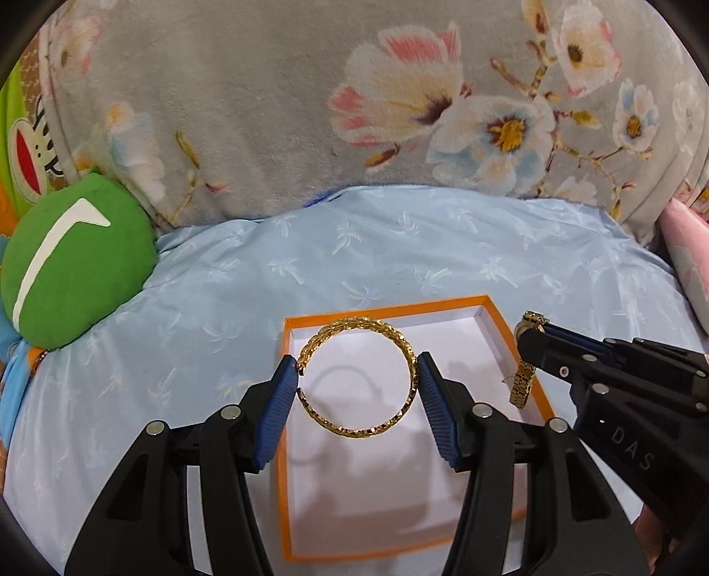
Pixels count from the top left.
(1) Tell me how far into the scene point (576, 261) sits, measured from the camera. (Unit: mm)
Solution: The depth of point (576, 261) is 306 mm.
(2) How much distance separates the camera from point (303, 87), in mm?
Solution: The depth of point (303, 87) is 272 mm.
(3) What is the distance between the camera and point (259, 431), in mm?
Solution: The distance between the camera and point (259, 431) comes out to 72 mm.
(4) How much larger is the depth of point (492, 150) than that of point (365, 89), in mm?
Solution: The depth gap between point (365, 89) and the farther point (492, 150) is 58 mm.
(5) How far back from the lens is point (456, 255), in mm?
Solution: The scene depth at point (456, 255) is 328 mm.
